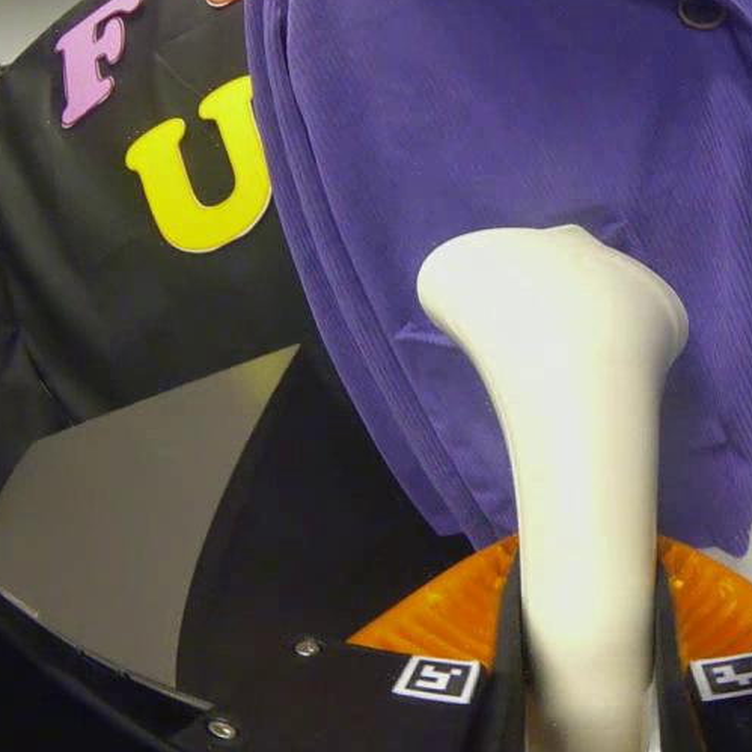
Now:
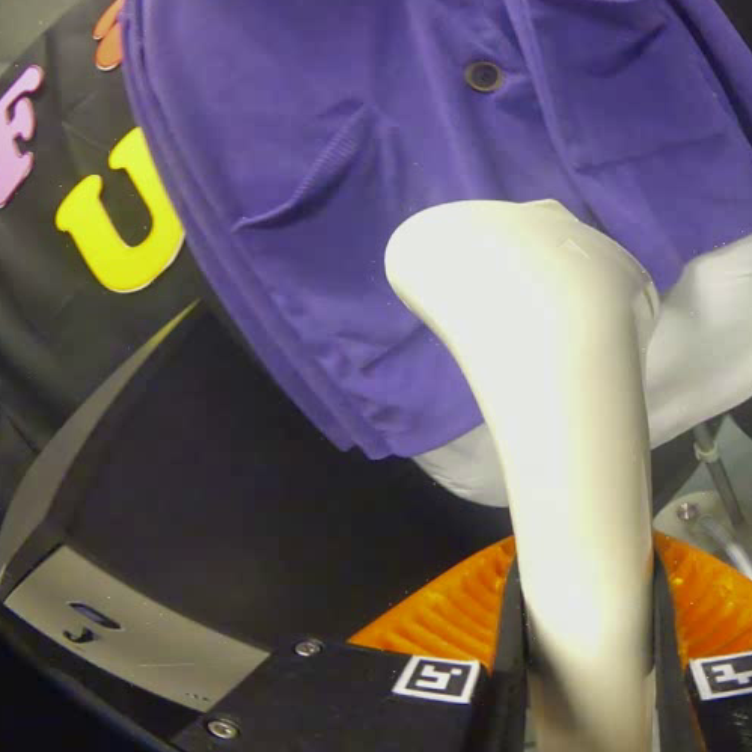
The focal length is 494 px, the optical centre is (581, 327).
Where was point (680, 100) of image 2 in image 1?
out of view
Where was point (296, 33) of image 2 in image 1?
[536, 80]
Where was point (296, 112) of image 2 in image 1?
[516, 203]
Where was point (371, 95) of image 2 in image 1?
[629, 211]
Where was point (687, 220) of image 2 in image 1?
out of view
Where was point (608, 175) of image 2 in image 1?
out of view
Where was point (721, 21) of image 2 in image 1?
out of view
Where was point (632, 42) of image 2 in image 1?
out of view
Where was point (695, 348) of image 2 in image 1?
out of view
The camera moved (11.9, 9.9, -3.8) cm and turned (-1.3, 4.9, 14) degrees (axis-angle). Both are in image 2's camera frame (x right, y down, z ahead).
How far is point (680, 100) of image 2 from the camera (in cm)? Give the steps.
In image 1: out of view, so can't triangulate
Depth by eye ≈ 30.0 cm
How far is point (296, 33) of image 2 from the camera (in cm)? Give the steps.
In image 1: (536, 80)
Lens distortion: too large to triangulate
Depth by eye ≈ 22.4 cm
